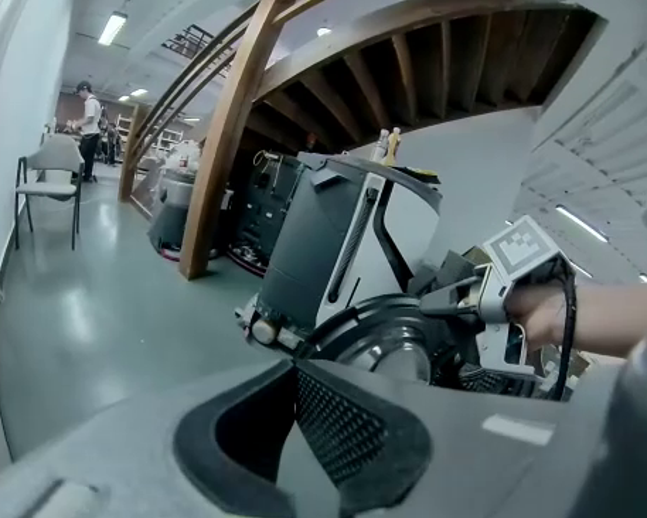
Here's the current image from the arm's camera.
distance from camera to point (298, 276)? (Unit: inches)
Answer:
I'd say 39 in.
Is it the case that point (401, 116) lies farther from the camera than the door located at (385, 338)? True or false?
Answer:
True.
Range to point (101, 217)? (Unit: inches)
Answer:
Estimated at 59 in.
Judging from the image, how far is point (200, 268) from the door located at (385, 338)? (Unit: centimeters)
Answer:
That's roughly 135 cm.
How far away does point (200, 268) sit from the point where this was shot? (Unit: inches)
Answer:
Looks like 54 in.
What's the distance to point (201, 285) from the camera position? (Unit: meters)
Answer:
Looks like 1.36 m.
